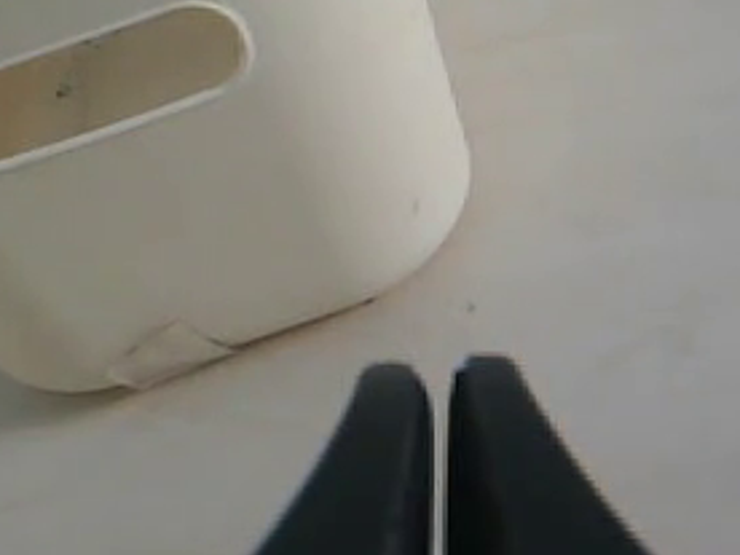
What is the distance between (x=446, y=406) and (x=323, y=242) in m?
0.256

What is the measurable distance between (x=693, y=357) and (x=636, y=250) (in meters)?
0.042

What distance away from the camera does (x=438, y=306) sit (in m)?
0.377

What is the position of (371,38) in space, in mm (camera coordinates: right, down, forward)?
(0, -60, 328)

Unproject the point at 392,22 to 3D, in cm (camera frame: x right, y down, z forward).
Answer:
(0.6, -6.5, 33.3)

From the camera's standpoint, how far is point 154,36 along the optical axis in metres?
0.532

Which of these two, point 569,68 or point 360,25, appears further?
point 569,68

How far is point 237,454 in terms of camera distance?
0.363 m

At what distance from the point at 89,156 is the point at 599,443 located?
14.2 centimetres

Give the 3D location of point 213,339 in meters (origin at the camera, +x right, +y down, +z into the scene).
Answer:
(-0.044, 0.017, 0.382)

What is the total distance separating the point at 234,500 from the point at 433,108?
116 mm

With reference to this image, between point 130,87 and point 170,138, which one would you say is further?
point 130,87

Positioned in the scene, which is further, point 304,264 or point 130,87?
point 130,87

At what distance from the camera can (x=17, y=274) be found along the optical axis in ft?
1.153

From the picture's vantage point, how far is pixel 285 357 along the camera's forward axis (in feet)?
1.255

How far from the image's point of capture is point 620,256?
0.368m

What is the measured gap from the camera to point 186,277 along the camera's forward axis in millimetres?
361

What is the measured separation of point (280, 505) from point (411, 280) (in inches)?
3.06

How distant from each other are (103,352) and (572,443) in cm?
13.3

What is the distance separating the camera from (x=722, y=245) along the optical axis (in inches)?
14.14

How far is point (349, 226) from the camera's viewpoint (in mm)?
363
